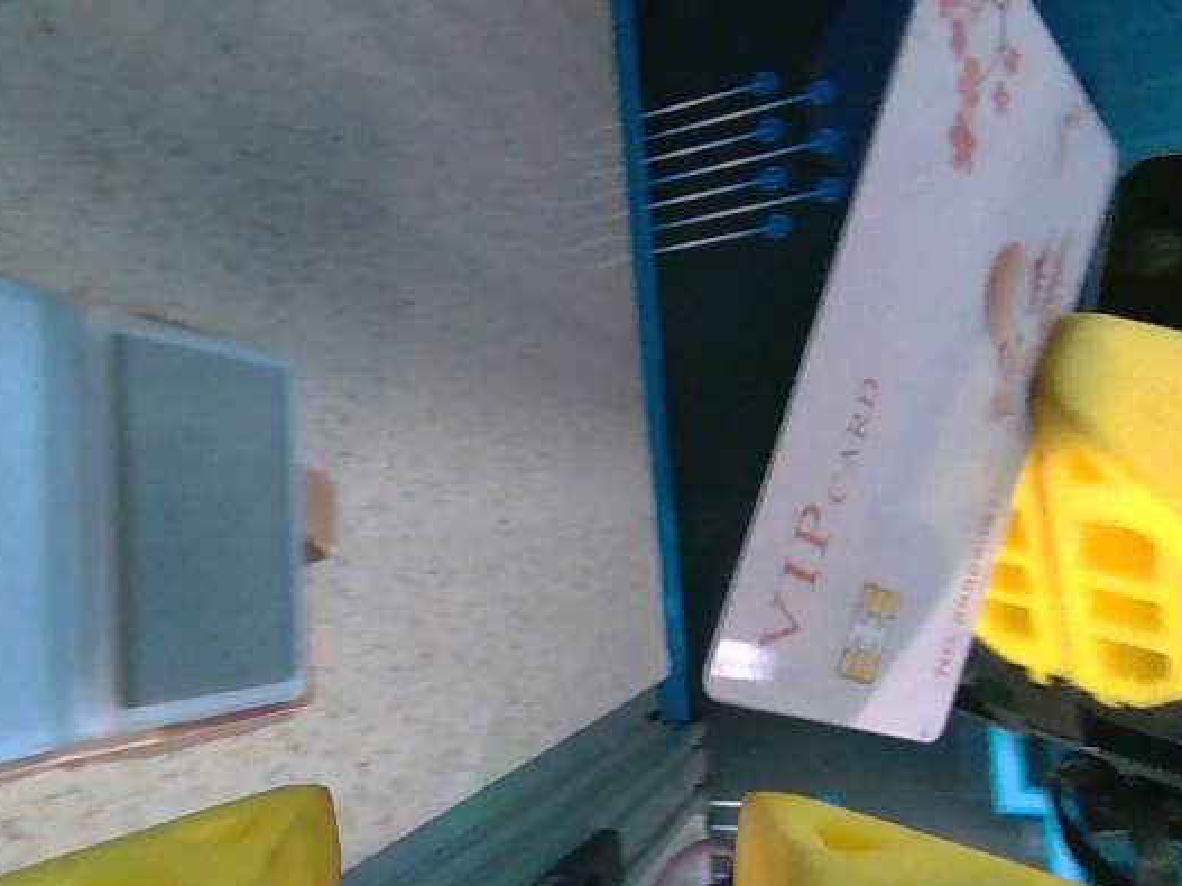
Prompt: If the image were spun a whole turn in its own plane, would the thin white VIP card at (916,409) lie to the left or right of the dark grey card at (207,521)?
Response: Right

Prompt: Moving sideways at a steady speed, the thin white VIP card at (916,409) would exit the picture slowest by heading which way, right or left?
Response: Left

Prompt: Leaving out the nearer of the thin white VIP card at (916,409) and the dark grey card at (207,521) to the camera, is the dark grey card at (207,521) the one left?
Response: Yes

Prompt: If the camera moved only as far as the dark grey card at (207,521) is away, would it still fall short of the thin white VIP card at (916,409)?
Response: No

